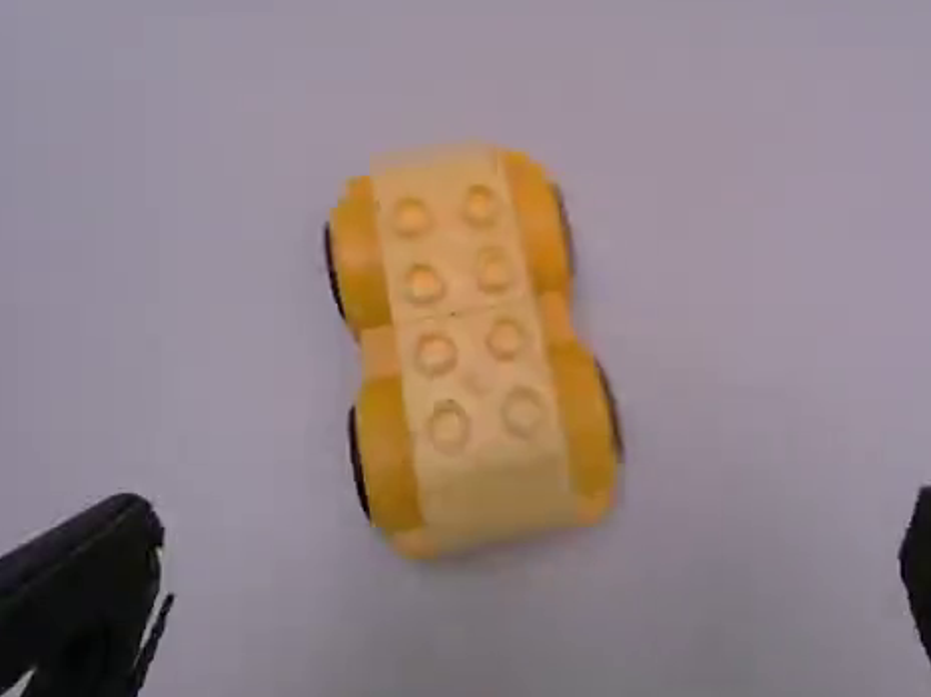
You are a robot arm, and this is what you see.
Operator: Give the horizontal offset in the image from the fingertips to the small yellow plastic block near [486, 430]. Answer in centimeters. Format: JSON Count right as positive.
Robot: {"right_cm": -1.0}
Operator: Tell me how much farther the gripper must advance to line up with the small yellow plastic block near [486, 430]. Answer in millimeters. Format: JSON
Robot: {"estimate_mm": 60}
